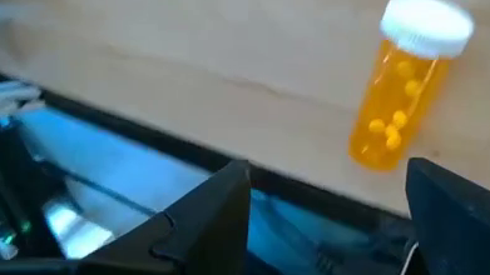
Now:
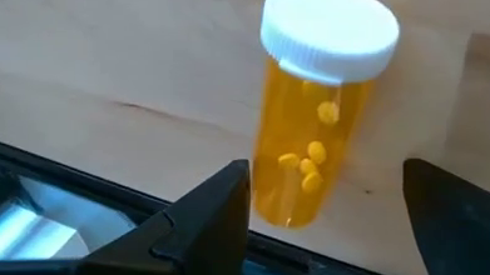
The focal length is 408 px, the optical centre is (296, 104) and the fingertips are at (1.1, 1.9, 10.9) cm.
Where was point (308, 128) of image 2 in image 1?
[396, 99]
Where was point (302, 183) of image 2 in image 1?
[386, 142]
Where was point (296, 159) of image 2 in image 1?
[382, 125]
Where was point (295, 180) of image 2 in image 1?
[381, 140]
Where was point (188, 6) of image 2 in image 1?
[318, 11]
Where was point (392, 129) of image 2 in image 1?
[458, 103]
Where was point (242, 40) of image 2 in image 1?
[355, 38]
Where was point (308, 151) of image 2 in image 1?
[393, 118]
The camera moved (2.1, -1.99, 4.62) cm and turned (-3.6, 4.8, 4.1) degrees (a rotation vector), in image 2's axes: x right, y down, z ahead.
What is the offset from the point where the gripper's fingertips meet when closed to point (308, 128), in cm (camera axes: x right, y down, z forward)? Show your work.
Same point in image 1: (396, 99)
Lens distortion: small
With the camera's turn undone = (396, 99) rotated by (3.6, -4.8, -4.1) degrees = (359, 68)
Shift in y = 68 - 128 = -60 px
Pixels from centre = 68 - 104 = -36 px
Depth = (focal length * move down - pixels from centre * move ahead) / shift = (408 * (-1.99) - (-36) * 4.62) / (-60) = (-811.92 - (-166.32)) / (-60) = -645.6 / (-60) = 10.8 cm
Right of the camera = (x - centre x) * depth / focal length = (308 - 296) * 10.8 / 408 = 0.3 cm
Down from the camera = (y - centre y) * depth / focal length = (128 - 104) * 10.8 / 408 = 0.6 cm
From the fingertips = (right, down, depth) - fingertips = (0.3, 0.6, 10.8) - (1.1, 1.9, 10.9) = (-0.8, -1.3, -0.1) cm
If I closed now, would that point be between the fingertips? maybe
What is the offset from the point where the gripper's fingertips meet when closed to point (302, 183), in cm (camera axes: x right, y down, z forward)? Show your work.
Same point in image 1: (386, 142)
Lens distortion: small
With the camera's turn undone = (386, 142) rotated by (3.6, -4.8, -4.1) degrees = (352, 111)
Shift in y = 111 - 183 = -72 px
Pixels from centre = 111 - 104 = 7 px
Depth = (focal length * move down - pixels from centre * move ahead) / shift = (408 * (-1.99) - 7 * 4.62) / (-72) = (-811.92 - 32.34) / (-72) = -844.26 / (-72) = 11.7 cm
Right of the camera = (x - centre x) * depth / focal length = (302 - 296) * 11.7 / 408 = 0.2 cm
Down from the camera = (y - centre y) * depth / focal length = (183 - 104) * 11.7 / 408 = 2.3 cm
From the fingertips = (right, down, depth) - fingertips = (0.2, 2.3, 11.7) - (1.1, 1.9, 10.9) = (-0.9, 0.4, 0.8) cm
If I closed now, would that point be between the fingertips? maybe
